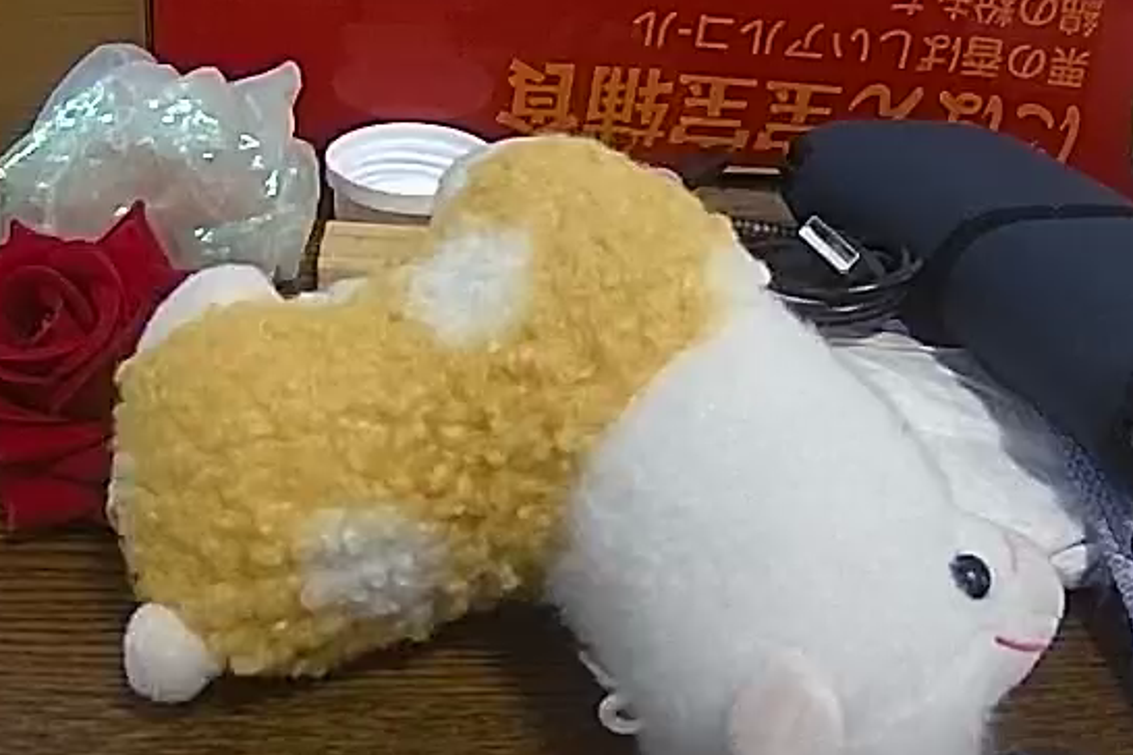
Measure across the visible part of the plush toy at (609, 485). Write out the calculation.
True span ≈ 13.7 cm
Edges: (136, 358), (1060, 606)
Apparent span = sqrt((1060 - 136)^2 + (606 - 358)^2) = 957 px
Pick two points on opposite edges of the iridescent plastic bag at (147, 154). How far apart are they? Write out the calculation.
True span ≈ 5.9 cm
Edges: (20, 138), (321, 176)
Apparent span = sqrt((321 - 20)^2 + (176 - 138)^2) = 303 px
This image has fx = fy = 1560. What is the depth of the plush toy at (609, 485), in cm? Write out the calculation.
Depth = focal length * true span / apparent span = 1560 * 13.7 / 957 = 22.3 cm
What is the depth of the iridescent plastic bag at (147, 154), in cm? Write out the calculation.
Depth = focal length * true span / apparent span = 1560 * 5.9 / 303 = 30.4 cm
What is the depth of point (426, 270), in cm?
22.3
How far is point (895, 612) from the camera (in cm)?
19.2
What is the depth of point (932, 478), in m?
0.206
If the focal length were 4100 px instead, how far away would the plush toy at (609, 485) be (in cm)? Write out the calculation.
Depth = focal length * true span / apparent span = 4100 * 13.7 / 957 = 58.7 cm
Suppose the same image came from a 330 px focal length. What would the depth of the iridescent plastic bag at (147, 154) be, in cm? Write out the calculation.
Depth = focal length * true span / apparent span = 330 * 5.9 / 303 = 6.4 cm
